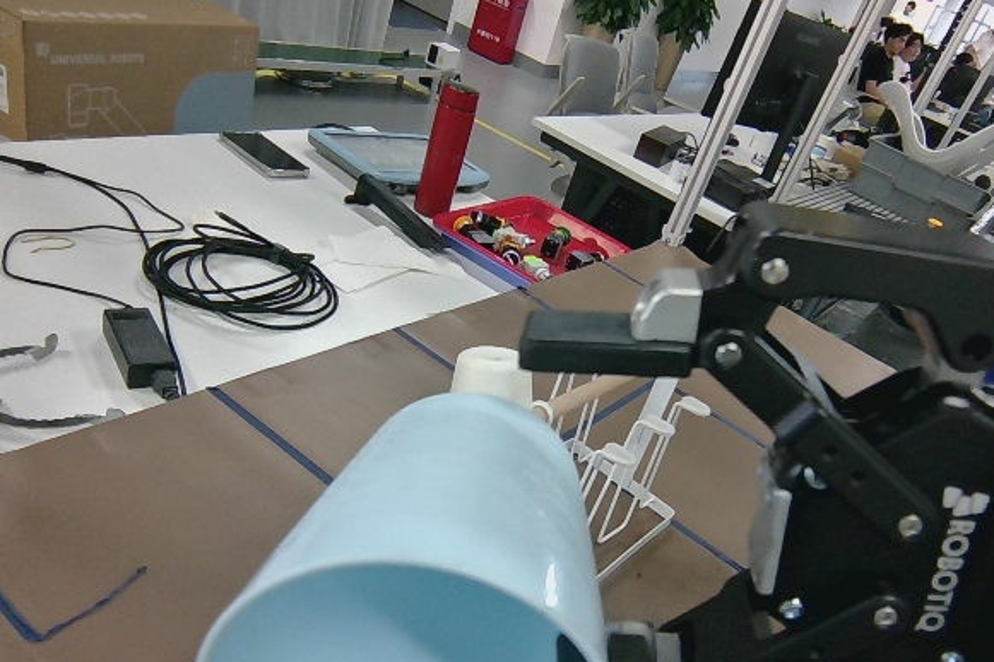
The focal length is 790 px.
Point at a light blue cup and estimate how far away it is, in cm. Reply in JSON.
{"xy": [397, 626], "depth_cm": 19.3}
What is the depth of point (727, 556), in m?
0.761
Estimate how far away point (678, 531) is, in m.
0.767
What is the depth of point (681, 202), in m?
1.366
